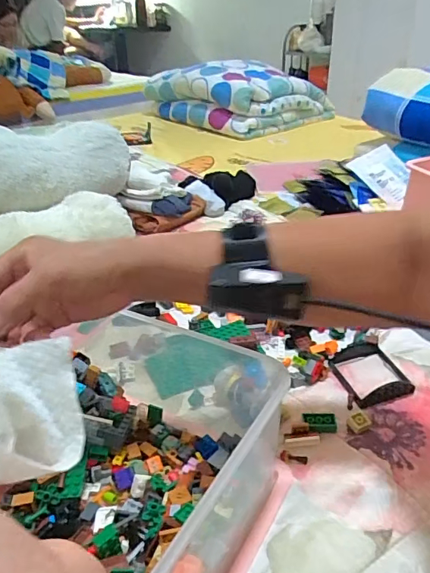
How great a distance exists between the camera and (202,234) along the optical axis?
35.6cm

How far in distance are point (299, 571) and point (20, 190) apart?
62.7 centimetres

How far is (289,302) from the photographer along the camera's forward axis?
1.052 ft

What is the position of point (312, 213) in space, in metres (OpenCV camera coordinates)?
(0.194, -0.145, 0.915)

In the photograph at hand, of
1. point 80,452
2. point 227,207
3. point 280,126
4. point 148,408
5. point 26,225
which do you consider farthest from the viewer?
point 280,126

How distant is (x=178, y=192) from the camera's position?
875mm

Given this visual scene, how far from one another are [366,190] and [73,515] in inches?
28.05

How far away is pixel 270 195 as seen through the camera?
1014 millimetres

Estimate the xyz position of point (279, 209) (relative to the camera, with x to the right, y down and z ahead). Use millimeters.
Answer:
(134, -160, 957)

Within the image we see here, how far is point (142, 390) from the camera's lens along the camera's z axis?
0.51m

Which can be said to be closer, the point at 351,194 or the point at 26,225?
the point at 26,225

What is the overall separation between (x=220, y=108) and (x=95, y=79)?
1289 millimetres

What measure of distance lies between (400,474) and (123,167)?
2.197ft

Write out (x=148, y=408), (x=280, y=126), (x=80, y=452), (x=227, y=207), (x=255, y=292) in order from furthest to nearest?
1. (x=280, y=126)
2. (x=227, y=207)
3. (x=148, y=408)
4. (x=255, y=292)
5. (x=80, y=452)

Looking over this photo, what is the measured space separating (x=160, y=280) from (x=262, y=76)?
1.32 m

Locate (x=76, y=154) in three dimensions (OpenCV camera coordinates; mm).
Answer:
(-239, -227, 795)

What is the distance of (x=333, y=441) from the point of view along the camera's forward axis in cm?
43.1

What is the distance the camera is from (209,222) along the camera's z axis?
2.982 feet

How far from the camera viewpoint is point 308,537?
348 mm

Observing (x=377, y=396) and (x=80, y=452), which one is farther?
(x=377, y=396)

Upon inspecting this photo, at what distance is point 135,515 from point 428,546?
22.3cm

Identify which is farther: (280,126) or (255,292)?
(280,126)

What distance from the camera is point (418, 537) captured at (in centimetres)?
35.0
